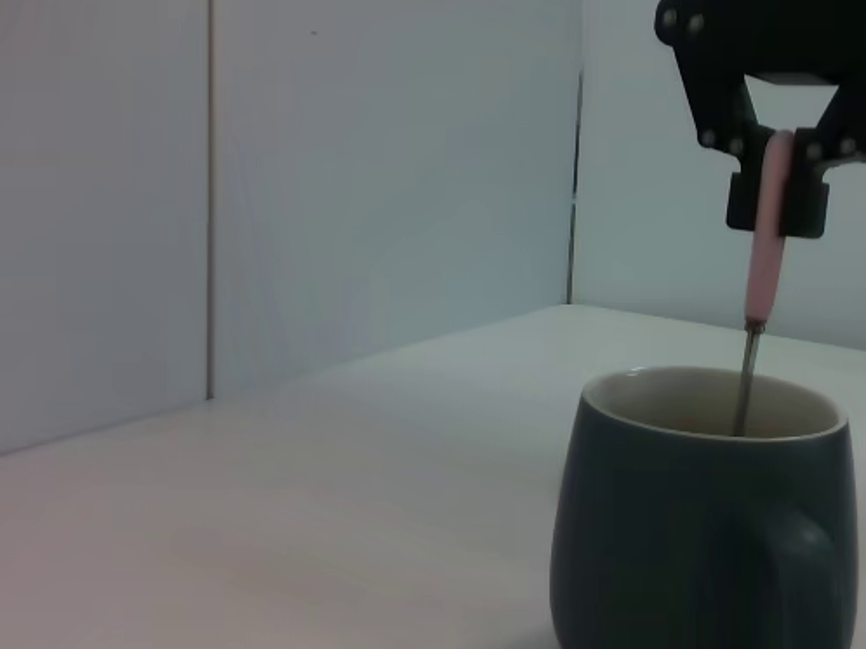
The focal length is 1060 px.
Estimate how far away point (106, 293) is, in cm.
54.4
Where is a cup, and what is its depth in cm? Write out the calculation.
Position in the image: (705, 545)
Edges: (557, 517), (854, 517)
Size in pixels = 854 - 557 = 297 px
Real size ≈ 8.5 cm
Distance = focal length * real size / size in pixels = 1060 * 8.5 / 297 = 30.3 cm
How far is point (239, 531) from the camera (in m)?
0.436
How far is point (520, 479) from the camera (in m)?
0.508
